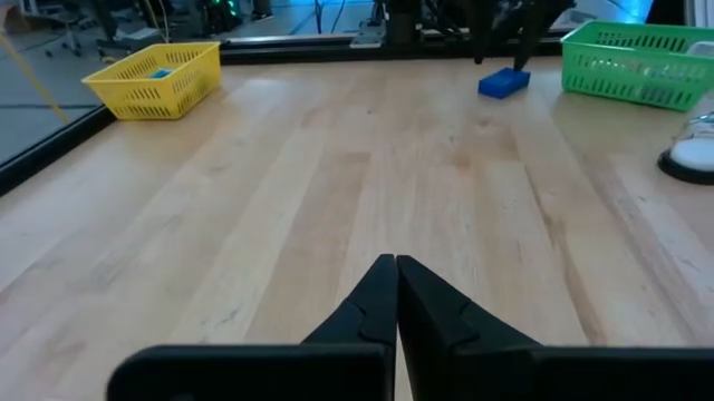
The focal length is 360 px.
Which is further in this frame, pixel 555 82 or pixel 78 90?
pixel 78 90

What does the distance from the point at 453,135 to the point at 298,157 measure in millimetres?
159

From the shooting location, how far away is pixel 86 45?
4.058 meters

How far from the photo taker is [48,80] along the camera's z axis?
328.0 cm

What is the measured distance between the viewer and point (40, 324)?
226 millimetres

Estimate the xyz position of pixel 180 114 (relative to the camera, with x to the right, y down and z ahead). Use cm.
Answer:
(-22.6, -11.4, 45.3)

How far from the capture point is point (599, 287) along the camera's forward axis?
0.708ft

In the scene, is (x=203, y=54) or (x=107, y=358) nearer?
(x=107, y=358)

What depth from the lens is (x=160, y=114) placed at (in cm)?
44.8

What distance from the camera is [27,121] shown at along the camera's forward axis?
2617 mm

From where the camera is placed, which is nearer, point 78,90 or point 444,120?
point 444,120

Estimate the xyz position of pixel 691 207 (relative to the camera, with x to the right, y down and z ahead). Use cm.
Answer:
(24.3, 0.2, 26.2)

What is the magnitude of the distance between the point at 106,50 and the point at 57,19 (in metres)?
0.685

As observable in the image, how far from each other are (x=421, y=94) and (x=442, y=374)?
43.5 cm

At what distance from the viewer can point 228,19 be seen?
12.759 ft

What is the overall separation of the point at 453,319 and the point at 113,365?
0.216 meters

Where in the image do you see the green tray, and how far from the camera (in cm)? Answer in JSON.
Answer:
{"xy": [640, 61], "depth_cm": 36.7}

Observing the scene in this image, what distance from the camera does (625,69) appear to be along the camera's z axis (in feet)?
1.247
